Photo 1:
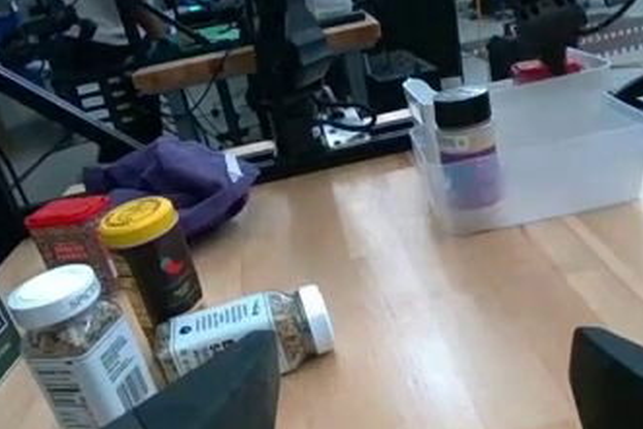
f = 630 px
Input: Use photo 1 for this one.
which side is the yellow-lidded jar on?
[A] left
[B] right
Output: [A]
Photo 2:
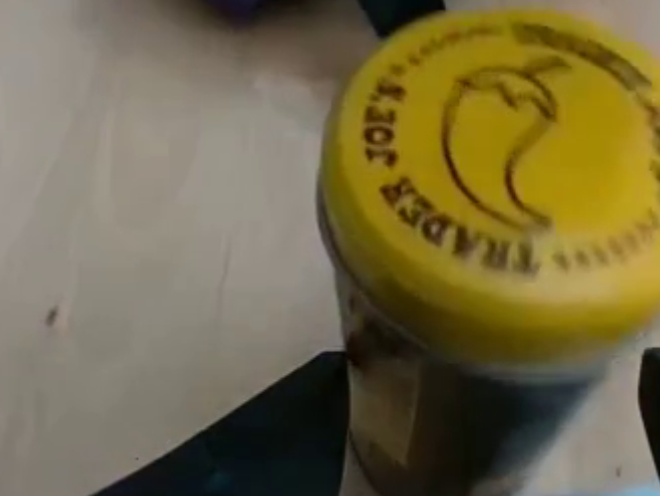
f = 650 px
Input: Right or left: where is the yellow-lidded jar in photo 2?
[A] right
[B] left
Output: [A]
